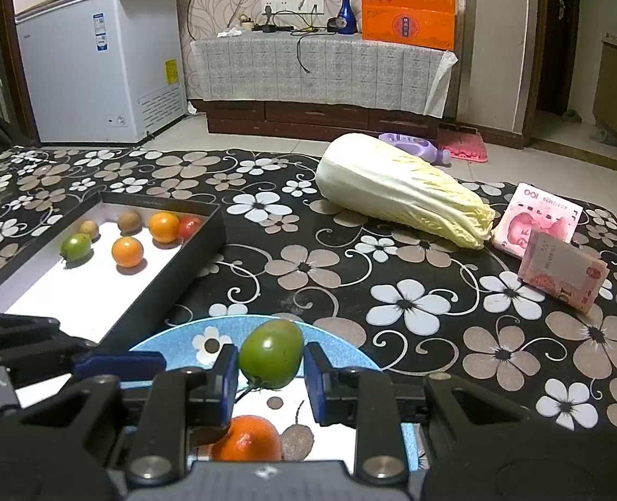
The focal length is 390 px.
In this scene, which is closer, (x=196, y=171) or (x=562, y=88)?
(x=196, y=171)

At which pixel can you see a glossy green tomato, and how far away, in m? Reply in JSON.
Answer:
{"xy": [272, 354], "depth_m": 0.134}

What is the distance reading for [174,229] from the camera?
39.1 centimetres

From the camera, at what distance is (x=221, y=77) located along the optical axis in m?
1.78

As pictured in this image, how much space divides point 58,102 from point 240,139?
1.10 metres

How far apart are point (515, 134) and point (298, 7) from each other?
1.36 metres

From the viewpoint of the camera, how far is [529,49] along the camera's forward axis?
5.396 ft

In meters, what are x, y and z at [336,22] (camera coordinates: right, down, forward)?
(0.164, -1.137, 1.746)

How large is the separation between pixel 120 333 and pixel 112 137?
195.6 centimetres

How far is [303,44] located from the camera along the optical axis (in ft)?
5.22

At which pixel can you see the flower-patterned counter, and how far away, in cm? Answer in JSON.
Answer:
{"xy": [422, 296], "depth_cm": 34.7}

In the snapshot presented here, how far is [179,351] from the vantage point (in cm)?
26.3

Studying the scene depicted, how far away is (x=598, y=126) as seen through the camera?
2598 millimetres

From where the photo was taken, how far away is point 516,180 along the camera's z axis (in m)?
1.64

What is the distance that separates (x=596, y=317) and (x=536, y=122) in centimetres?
253.1

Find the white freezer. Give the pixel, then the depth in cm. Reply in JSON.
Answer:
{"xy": [102, 72], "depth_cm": 164.2}

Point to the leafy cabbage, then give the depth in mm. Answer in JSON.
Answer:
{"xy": [401, 192], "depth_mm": 402}

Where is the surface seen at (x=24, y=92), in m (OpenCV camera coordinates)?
(-1.663, -0.964, 1.777)

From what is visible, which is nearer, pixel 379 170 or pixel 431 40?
pixel 379 170

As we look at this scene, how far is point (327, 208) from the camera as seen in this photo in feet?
1.54

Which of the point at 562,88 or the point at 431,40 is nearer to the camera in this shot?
the point at 431,40
